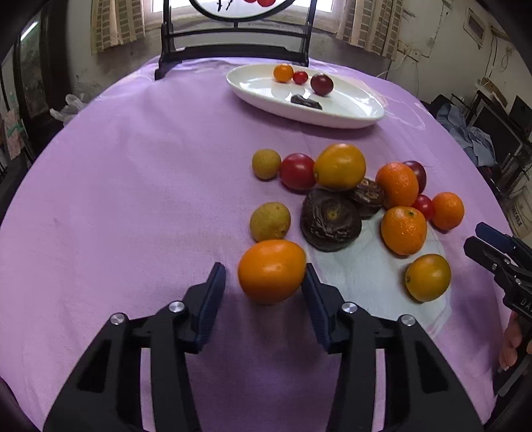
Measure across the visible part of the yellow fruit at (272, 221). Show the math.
Real span ≈ 2.7 cm
Edge pixels: (249, 224), (290, 219)
Span in pixels = √((290 − 249)² + (224 − 219)²) = 41 px
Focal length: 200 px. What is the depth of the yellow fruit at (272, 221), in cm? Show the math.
Distance = focal length × real span ÷ span in pixels = 200 × 2.7 ÷ 41 = 13.2 cm
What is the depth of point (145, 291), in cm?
11.0
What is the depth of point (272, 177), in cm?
17.7
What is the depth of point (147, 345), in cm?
6.1
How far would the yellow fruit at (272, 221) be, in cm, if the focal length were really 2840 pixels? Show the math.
Distance = focal length × real span ÷ span in pixels = 2840 × 2.7 ÷ 41 = 187.0 cm
